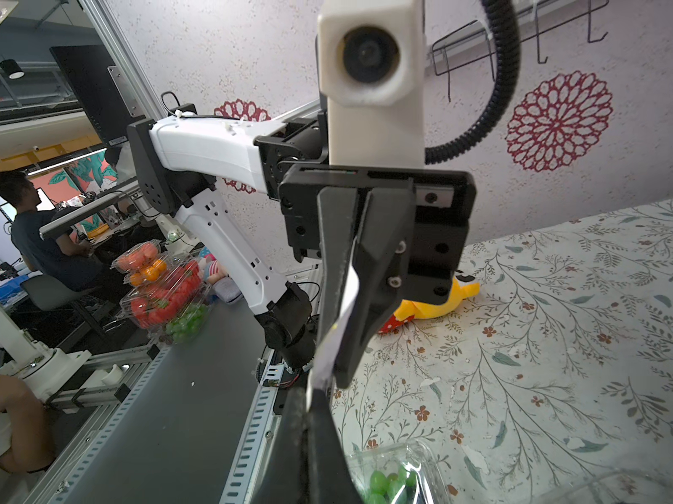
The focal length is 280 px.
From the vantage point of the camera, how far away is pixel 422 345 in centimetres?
48.7

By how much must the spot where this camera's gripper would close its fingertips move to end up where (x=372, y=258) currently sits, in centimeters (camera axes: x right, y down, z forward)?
(2.4, -4.7, 2.0)

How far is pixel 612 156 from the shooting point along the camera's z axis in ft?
2.031

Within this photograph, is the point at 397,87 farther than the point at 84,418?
No

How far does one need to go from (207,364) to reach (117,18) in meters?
0.732

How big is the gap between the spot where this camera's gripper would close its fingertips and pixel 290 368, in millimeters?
455

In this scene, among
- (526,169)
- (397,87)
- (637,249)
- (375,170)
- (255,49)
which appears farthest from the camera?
(526,169)

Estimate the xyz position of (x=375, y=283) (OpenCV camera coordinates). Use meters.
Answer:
(0.015, 0.012, 0.115)

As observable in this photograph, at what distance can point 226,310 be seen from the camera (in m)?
0.784

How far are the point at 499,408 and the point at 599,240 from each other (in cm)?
36.8

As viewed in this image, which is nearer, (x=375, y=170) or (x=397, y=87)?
(x=397, y=87)

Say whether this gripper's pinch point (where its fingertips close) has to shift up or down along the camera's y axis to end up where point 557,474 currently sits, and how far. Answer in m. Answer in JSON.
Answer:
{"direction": "down", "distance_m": 0.161}

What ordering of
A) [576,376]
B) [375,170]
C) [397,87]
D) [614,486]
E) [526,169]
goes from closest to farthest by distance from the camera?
[397,87]
[375,170]
[614,486]
[576,376]
[526,169]

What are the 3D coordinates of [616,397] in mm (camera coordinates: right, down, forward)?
(309, 152, 354)

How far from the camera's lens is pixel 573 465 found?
0.317 metres

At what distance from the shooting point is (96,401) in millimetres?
636

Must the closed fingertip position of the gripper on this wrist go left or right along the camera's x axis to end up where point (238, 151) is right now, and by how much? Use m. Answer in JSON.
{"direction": "left", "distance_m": 0.089}

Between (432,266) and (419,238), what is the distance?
0.057 ft

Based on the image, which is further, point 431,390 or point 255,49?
point 255,49

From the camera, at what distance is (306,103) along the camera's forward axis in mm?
600

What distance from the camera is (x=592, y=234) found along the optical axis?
56.6cm

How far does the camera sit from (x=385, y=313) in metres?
0.138

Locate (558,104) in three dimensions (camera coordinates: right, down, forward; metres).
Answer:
(0.418, -0.262, 0.580)

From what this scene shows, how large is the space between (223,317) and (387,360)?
0.482m

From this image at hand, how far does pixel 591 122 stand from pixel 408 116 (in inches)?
26.40

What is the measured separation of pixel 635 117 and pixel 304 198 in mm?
745

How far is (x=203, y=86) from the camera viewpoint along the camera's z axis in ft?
1.982
